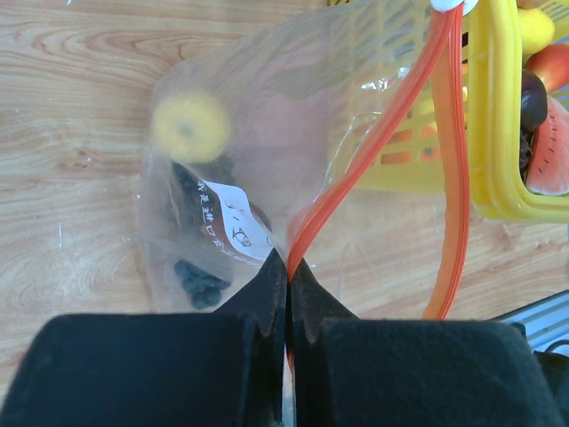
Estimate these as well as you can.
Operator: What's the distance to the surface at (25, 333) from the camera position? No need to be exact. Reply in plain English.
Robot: The surface at (25, 333) appears at a camera distance of 29 cm.
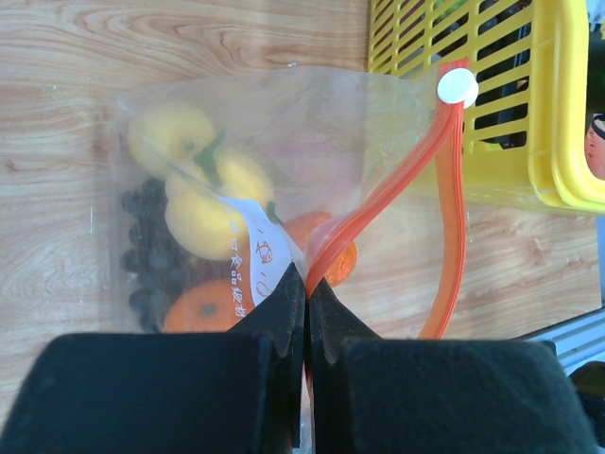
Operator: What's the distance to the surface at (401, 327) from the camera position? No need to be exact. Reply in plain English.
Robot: The surface at (401, 327) appears at a camera distance of 43 cm.
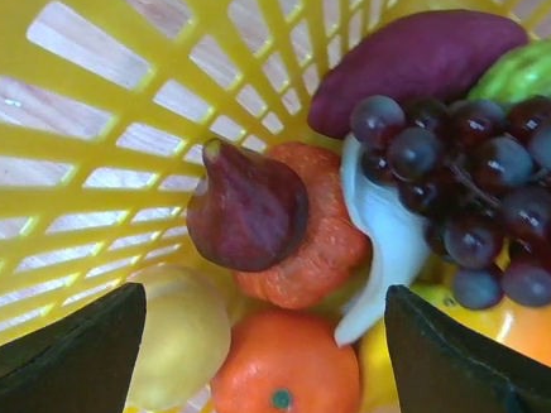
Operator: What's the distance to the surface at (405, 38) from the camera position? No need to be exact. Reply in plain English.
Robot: The surface at (405, 38) appears at a camera distance of 23 cm.
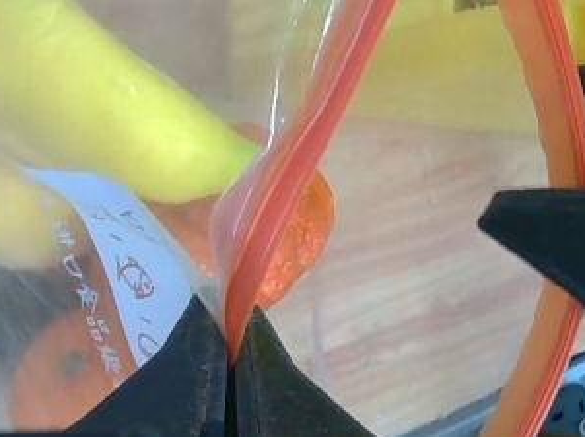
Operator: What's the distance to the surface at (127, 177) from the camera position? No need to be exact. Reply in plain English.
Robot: The surface at (127, 177) appears at a camera distance of 18 cm.
